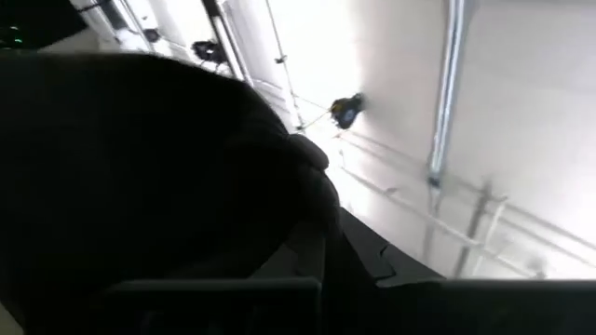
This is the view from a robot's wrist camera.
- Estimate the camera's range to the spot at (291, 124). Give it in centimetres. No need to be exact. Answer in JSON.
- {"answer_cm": 392}
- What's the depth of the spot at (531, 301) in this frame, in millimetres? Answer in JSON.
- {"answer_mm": 35}
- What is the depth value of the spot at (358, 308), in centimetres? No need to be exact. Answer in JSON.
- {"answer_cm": 7}
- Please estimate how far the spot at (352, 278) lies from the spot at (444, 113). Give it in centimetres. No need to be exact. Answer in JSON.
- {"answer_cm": 238}
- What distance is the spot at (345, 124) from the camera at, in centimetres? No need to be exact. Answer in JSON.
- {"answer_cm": 296}
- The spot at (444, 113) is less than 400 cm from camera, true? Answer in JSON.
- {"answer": true}
